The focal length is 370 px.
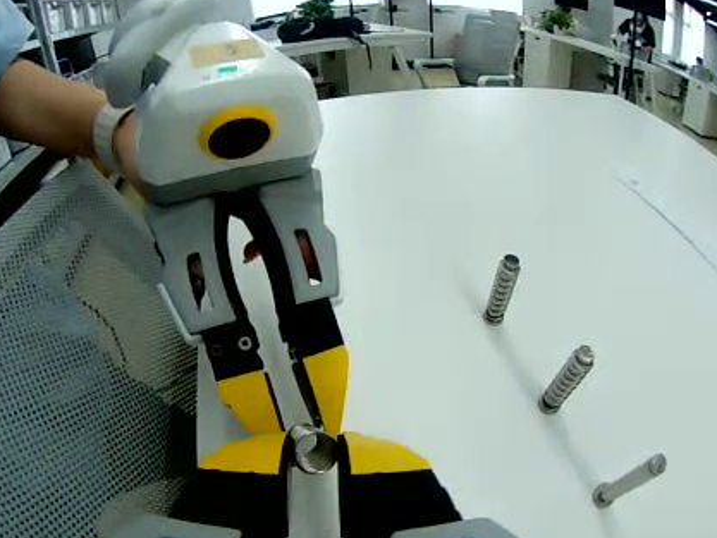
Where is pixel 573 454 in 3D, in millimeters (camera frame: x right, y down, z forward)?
(142, 118, 183)

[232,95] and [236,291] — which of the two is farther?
[236,291]

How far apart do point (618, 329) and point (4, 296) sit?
459 millimetres

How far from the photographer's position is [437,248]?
33.7 cm

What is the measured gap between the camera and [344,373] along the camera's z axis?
0.156 meters

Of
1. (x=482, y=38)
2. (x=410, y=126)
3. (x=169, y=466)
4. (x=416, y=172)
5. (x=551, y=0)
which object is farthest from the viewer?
(x=551, y=0)

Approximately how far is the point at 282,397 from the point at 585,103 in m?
0.972

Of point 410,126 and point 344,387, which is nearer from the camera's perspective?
point 344,387

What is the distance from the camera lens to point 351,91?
258.0cm

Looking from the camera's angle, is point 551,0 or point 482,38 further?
point 551,0

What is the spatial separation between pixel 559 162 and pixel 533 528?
1.599 ft

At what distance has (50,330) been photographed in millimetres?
181

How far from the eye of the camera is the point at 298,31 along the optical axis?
5.896 feet

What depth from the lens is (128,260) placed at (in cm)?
26.7

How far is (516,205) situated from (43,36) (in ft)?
7.604

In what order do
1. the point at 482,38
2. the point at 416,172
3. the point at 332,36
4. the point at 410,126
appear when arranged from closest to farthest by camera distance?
the point at 416,172 → the point at 410,126 → the point at 332,36 → the point at 482,38

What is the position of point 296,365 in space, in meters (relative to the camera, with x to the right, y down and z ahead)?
(-0.028, 0.044, 0.160)

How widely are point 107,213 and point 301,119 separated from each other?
0.227 m

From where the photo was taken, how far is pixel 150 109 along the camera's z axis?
0.096 metres

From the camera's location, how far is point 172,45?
0.102 metres

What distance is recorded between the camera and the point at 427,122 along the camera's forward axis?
0.585 meters

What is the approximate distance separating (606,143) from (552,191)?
296 mm

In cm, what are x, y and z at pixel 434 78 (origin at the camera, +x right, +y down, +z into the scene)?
(51.8, -122.4, 208.8)
